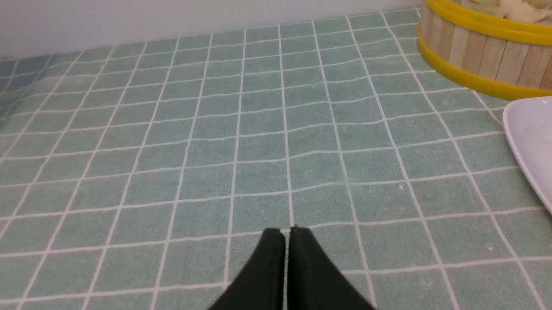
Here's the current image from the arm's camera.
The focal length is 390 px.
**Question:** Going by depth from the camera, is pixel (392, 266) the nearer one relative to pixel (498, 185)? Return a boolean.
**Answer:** True

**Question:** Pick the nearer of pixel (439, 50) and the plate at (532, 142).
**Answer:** The plate at (532, 142)

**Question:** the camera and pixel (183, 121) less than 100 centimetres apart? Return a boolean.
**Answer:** True

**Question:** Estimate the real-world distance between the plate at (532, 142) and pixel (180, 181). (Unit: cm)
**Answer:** Roughly 28.7 centimetres

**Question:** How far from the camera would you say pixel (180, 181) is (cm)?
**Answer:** Roughly 32.0 centimetres

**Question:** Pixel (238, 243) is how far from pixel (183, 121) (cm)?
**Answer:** Roughly 16.0 centimetres

